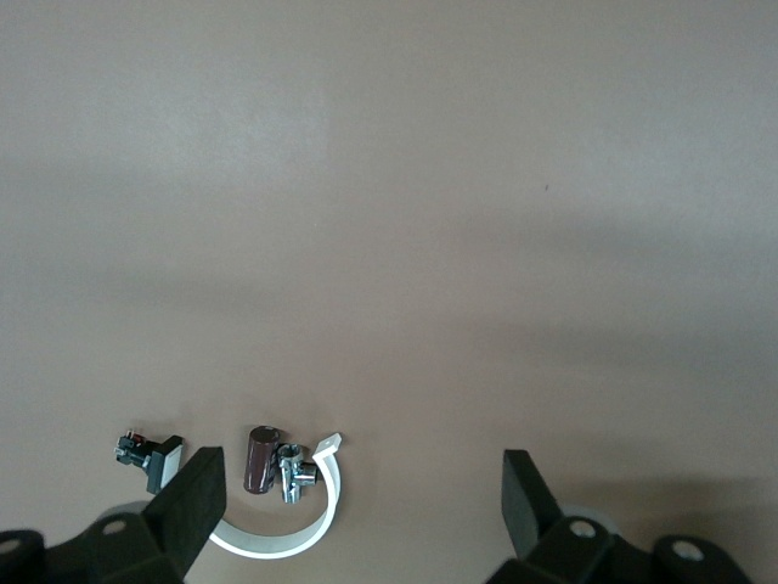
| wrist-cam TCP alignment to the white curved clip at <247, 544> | Left 14.5 centimeters; down 23.0 centimeters |
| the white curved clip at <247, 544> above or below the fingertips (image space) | Below |
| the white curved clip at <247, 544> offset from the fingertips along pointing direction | 31.6 centimeters |
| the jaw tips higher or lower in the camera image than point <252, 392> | Lower |
